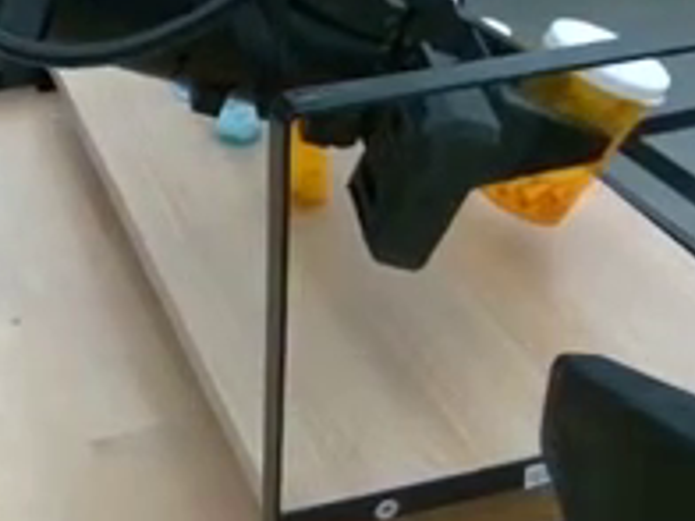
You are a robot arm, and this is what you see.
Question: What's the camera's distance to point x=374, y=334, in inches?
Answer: Looks like 16.5 in.

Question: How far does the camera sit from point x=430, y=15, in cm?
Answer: 42.5 cm or so.

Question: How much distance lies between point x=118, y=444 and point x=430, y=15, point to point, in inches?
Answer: Close to 7.6 in.

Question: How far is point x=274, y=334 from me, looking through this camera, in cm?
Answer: 30.6 cm or so.

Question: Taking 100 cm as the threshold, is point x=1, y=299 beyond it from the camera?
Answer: No.

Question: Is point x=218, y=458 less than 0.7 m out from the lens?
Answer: Yes.

